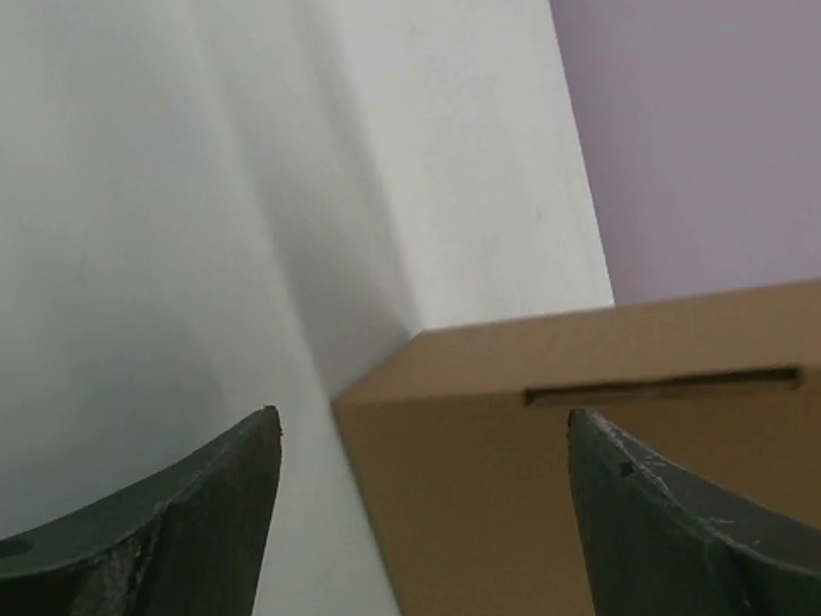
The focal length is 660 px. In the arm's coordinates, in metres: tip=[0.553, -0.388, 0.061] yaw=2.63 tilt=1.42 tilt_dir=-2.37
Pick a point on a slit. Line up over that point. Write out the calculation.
Slit: pixel (664, 387)
Where the gripper would land: (291, 436)
Offset right in the image ≈ 0.020 m
Offset up in the image ≈ 0.004 m
Image right, in the arm's axes = (cos(yaw), sin(yaw)) = (cos(2.63), sin(2.63)) = (-0.872, 0.490)
Image up, in the arm's axes = (-sin(yaw), cos(yaw)) = (-0.490, -0.872)
Move = offset right * image right + offset up * image up = 0.020 * (-0.872, 0.490) + 0.004 * (-0.490, -0.872) = (-0.019, 0.006) m
Goal = tip + move = (0.553, -0.388) + (-0.019, 0.006) = (0.534, -0.382) m
Distance to move = sqrt((-0.019)^2 + 0.006^2) = 0.01992 m
Lined up already (within 0.02 m)? 0.01992 < 0.02, so yes
